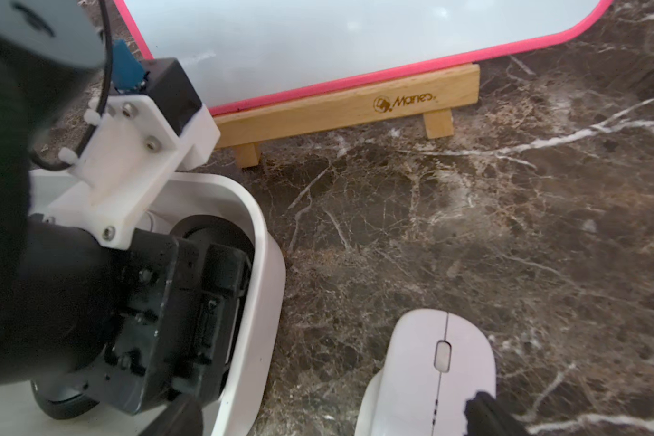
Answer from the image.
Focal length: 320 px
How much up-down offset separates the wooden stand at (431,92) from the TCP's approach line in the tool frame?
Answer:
7.2 centimetres up
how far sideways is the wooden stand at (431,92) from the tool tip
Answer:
6.0 centimetres to the right
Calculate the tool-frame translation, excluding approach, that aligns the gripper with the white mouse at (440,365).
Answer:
5.8 centimetres to the right; 4.5 centimetres down
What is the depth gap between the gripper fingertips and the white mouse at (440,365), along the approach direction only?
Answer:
roughly 5.8 centimetres
